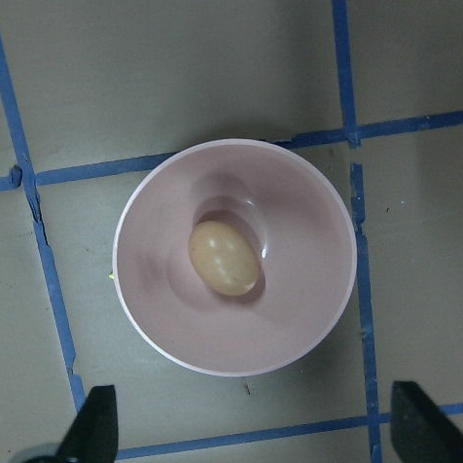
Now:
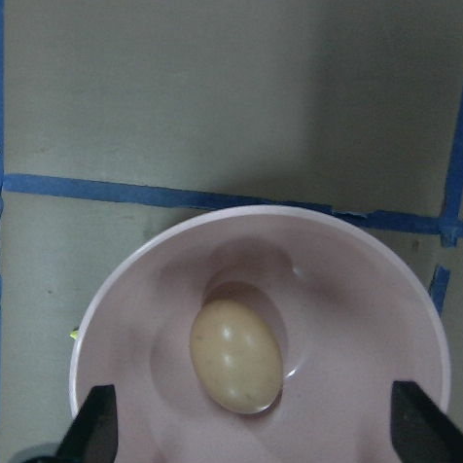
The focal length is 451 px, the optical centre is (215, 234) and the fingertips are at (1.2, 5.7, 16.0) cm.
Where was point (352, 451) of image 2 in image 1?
[317, 303]
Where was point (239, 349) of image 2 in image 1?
[223, 250]
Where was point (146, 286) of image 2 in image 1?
[150, 225]
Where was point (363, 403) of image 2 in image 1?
[317, 269]
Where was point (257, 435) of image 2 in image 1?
[253, 310]
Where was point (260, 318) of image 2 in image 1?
[231, 227]
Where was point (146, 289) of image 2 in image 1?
[150, 228]
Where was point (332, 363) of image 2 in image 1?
[290, 247]
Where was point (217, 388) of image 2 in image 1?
[216, 281]
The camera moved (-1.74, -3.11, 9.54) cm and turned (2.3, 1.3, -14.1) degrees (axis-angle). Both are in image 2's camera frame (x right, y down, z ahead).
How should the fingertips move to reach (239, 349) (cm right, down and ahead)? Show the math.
In image 1: (223, 250)
Lens distortion: small
Without the rotation = (223, 250) rotated by (-2.3, -1.3, 14.1) degrees = (207, 268)
Parallax in y = 268 − 349 = -81 px
Pixels from centre = 268 − 234 = 34 px
Depth = (focal length × move down − pixels from centre × move ahead) ÷ parallax = (451 × (-3.11) − 34 × 9.54) ÷ (-81) = (-1402.61 − 324.36) ÷ (-81) = -1726.97 ÷ (-81) = 21.3 cm
Right of the camera = (x − centre x) × depth ÷ focal length = (239 − 215) × 21.3 ÷ 451 = 1.1 cm
Down from the camera = (y − centre y) × depth ÷ focal length = (349 − 234) × 21.3 ÷ 451 = 5.4 cm
From the fingertips = (right, down, depth) − fingertips = (1.1, 5.4, 21.3) − (1.2, 5.7, 16.0) = (-0.1, -0.3, 5.3) cm
Is that point where the fingertips would close? no
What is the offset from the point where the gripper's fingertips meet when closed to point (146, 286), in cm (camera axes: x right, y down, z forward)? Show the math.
In image 1: (150, 225)
Lens distortion: small
Without the rotation = (150, 225) rotated by (-2.3, -1.3, 14.1) degrees = (142, 226)
Parallax in y = 226 − 286 = -60 px
Pixels from centre = 226 − 234 = -8 px
Depth = (focal length × move down − pixels from centre × move ahead) ÷ parallax = (451 × (-3.11) − (-8) × 9.54) ÷ (-60) = (-1402.61 − (-76.32)) ÷ (-60) = -1326.29 ÷ (-60) = 22.1 cm
Right of the camera = (x − centre x) × depth ÷ focal length = (146 − 215) × 22.1 ÷ 451 = -3.4 cm
Down from the camera = (y − centre y) × depth ÷ focal length = (286 − 234) × 22.1 ÷ 451 = 2.5 cm
From the fingertips = (right, down, depth) − fingertips = (-3.4, 2.5, 22.1) − (1.2, 5.7, 16.0) = (-4.6, -3.2, 6.1) cm
Is that point where the fingertips would close? no
